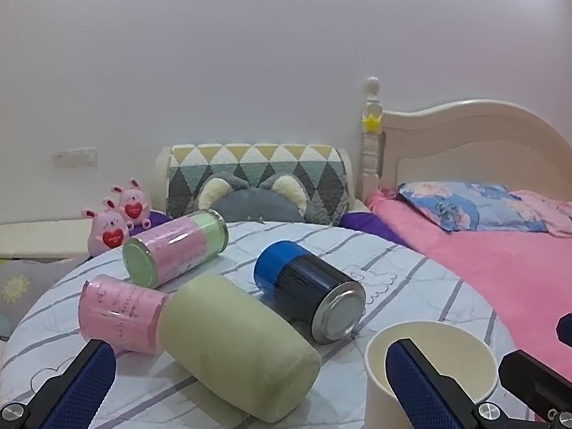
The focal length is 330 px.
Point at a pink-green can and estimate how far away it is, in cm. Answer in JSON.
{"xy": [176, 254], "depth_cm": 37.3}
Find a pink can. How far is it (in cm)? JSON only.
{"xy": [120, 313], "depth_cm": 24.5}
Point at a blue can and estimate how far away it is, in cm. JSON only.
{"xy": [309, 297], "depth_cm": 27.6}
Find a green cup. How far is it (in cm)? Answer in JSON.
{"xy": [240, 355], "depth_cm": 19.4}
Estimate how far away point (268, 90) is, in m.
1.20
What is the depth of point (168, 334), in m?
0.23
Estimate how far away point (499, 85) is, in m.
1.11
